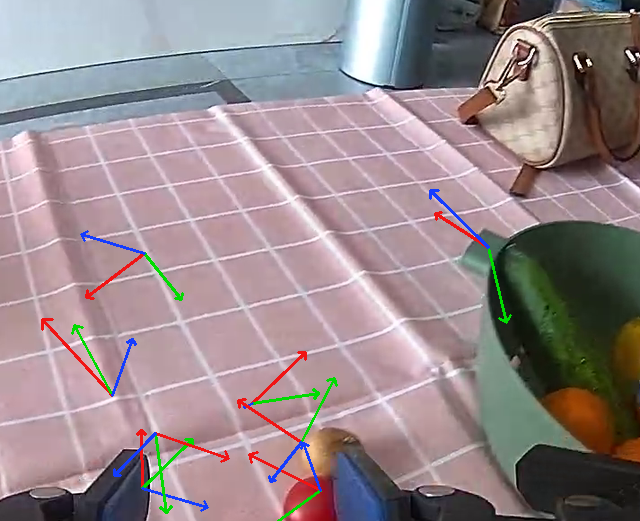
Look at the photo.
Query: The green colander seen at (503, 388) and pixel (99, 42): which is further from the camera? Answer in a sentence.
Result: Pixel (99, 42) is deeper.
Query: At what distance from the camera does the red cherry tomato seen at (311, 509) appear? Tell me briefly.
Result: 26.4 cm.
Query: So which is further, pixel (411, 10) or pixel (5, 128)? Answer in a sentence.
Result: It would be pixel (411, 10).
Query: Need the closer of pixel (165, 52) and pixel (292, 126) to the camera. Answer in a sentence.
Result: Pixel (292, 126) is closer.
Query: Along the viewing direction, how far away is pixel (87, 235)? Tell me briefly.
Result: Maybe 41.7 cm.
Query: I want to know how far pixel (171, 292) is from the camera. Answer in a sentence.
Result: I'd estimate 38.5 cm.
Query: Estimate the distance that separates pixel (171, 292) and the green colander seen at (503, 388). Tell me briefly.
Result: Best guess: 20.2 cm.
